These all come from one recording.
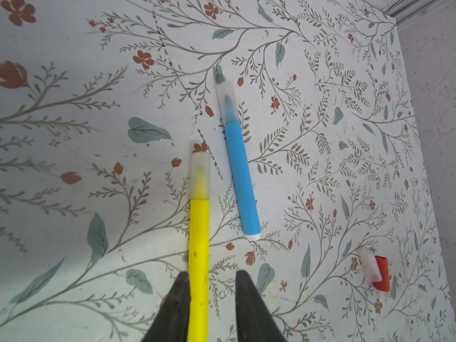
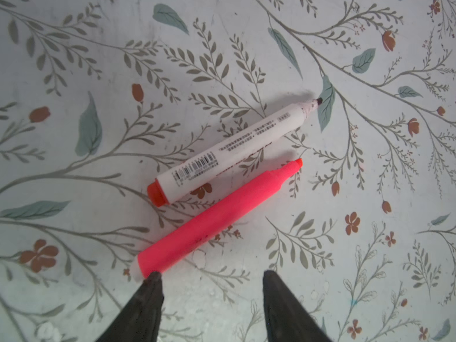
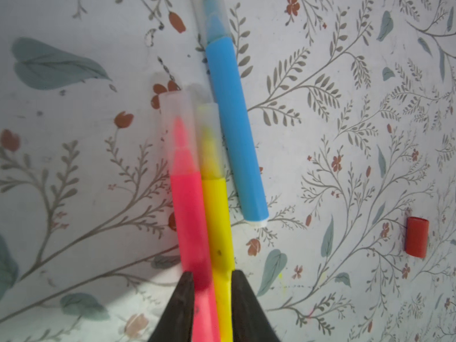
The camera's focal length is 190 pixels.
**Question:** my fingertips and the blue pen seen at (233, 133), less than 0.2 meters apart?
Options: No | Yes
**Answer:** Yes

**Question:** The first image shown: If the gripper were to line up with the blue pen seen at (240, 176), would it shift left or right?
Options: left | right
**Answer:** right

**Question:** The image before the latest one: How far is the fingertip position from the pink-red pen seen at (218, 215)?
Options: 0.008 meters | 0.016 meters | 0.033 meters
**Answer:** 0.033 meters

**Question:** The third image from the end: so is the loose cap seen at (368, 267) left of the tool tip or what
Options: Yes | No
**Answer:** No

